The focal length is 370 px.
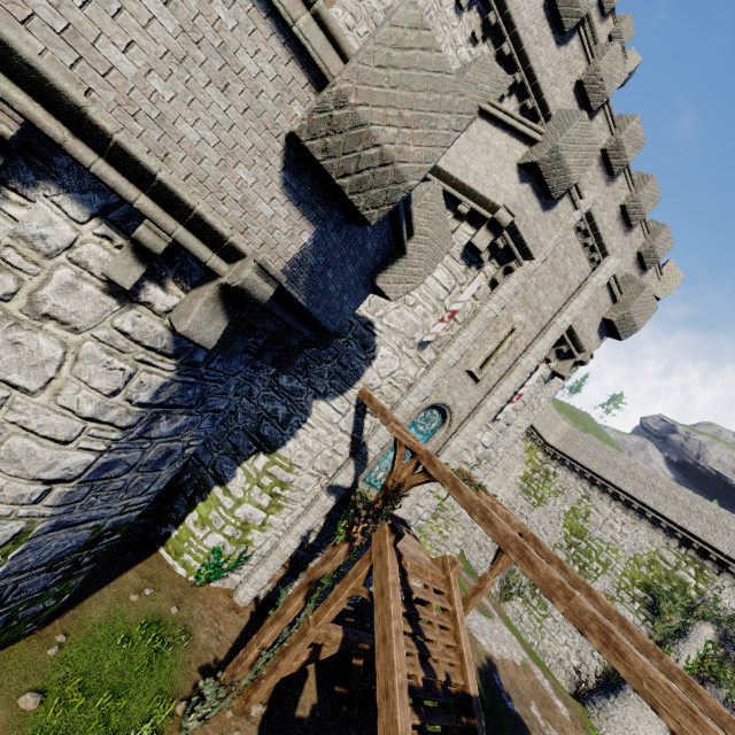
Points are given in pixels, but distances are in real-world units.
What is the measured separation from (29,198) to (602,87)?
18.5 meters

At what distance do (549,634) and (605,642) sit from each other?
99.0 ft

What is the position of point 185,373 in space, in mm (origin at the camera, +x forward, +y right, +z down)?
(5539, -2744, 95)

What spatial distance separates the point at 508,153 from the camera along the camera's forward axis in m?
10.9

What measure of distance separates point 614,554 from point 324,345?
31.5m

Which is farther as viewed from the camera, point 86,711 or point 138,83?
point 86,711

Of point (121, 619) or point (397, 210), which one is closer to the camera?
point (397, 210)

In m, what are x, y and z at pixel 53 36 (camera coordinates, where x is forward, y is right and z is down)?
(3.25, -2.78, -2.93)

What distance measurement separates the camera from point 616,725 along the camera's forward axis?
22000mm

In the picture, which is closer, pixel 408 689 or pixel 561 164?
pixel 408 689

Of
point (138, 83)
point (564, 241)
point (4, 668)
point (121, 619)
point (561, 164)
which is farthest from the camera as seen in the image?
point (564, 241)

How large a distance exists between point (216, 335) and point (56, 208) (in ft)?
6.89

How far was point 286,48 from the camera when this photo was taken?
3.98m

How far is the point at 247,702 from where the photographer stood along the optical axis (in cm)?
908

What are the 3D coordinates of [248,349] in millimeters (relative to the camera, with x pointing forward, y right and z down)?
(6488, -2099, -314)

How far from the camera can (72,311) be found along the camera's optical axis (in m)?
4.39

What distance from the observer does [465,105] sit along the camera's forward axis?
4.33 metres

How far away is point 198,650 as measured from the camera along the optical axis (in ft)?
31.1

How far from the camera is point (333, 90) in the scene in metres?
3.76

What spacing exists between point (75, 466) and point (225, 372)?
95.5 inches

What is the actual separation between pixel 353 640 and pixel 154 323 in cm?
979

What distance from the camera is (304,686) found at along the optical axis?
10.5m

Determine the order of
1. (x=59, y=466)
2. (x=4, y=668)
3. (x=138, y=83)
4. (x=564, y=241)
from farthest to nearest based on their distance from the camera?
1. (x=564, y=241)
2. (x=4, y=668)
3. (x=59, y=466)
4. (x=138, y=83)
